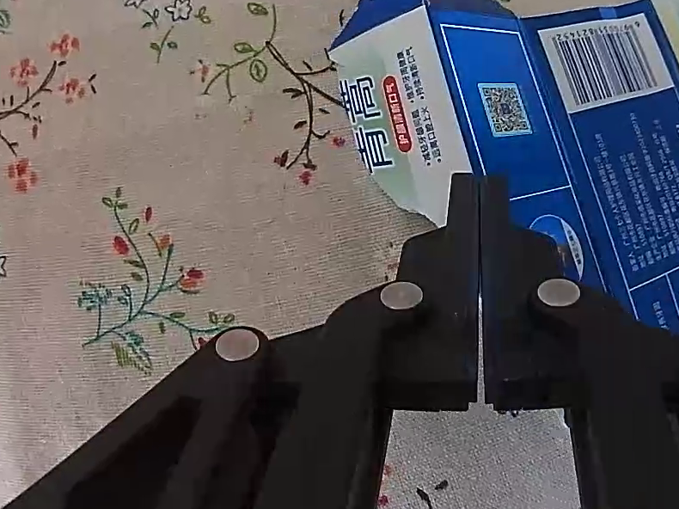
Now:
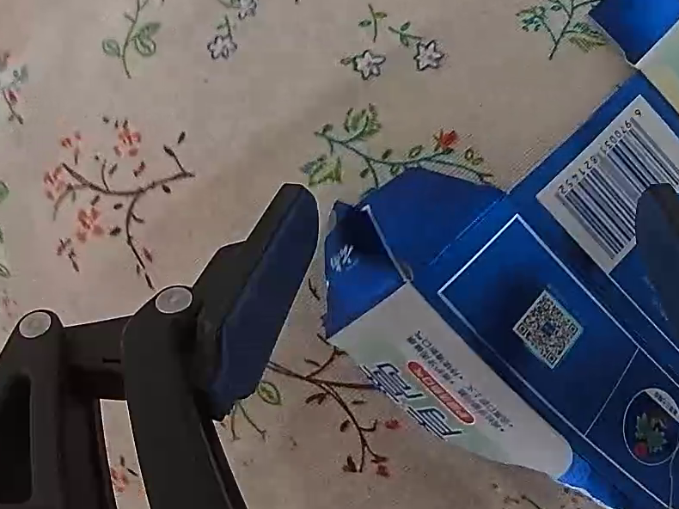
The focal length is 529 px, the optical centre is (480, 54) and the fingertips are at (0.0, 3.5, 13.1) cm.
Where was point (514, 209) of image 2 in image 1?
[518, 27]
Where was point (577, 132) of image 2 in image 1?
[585, 10]
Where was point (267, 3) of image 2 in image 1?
out of view
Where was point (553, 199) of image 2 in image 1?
[550, 39]
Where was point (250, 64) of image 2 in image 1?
out of view
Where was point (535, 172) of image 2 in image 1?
[544, 17]
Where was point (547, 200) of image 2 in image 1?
[544, 37]
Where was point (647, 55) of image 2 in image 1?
out of view
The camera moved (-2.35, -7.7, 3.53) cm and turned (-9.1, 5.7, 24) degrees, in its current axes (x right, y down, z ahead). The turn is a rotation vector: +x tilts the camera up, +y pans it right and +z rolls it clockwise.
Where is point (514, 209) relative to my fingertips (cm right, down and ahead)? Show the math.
In image 1: (518, 27)
Lens distortion: small
Corrected for the turn = (518, 27) rotated by (9.1, -5.7, -24) degrees = (435, -59)
Parallax in y = -59 - 209 = -268 px
Pixels from centre = -59 - 54 = -113 px
Depth = (focal length · move down - pixels from centre · move ahead) / parallax = (529 · (-7.7) - (-113) · 3.53) / (-268) = (-4073.3 - (-398.89)) / (-268) = -3674.41 / (-268) = 13.7 cm
Right of the camera = (x - centre x) · depth / focal length = (514 - 480) · 13.7 / 529 = 0.9 cm
Down from the camera = (y - centre y) · depth / focal length = (209 - 54) · 13.7 / 529 = 4.0 cm
Offset = (right, down, depth) - fingertips = (0.9, 4.0, 13.7) - (0.0, 3.5, 13.1) = (0.9, 0.5, 0.6) cm
Is that point where the fingertips would close? yes
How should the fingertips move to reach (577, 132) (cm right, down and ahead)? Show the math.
In image 1: (585, 10)
Lens distortion: small
Corrected for the turn = (585, 10) rotated by (9.1, -5.7, -24) degrees = (490, -102)
Parallax in y = -102 - 132 = -234 px
Pixels from centre = -102 - 54 = -156 px
Depth = (focal length · move down - pixels from centre · move ahead) / parallax = (529 · (-7.7) - (-156) · 3.53) / (-234) = (-4073.3 - (-550.68)) / (-234) = -3522.62 / (-234) = 15.1 cm
Right of the camera = (x - centre x) · depth / focal length = (577 - 480) · 15.1 / 529 = 2.8 cm
Down from the camera = (y - centre y) · depth / focal length = (132 - 54) · 15.1 / 529 = 2.2 cm
Offset = (right, down, depth) - fingertips = (2.8, 2.2, 15.1) - (0.0, 3.5, 13.1) = (2.8, -1.3, 2.0) cm
Is that point where the fingertips would close? no
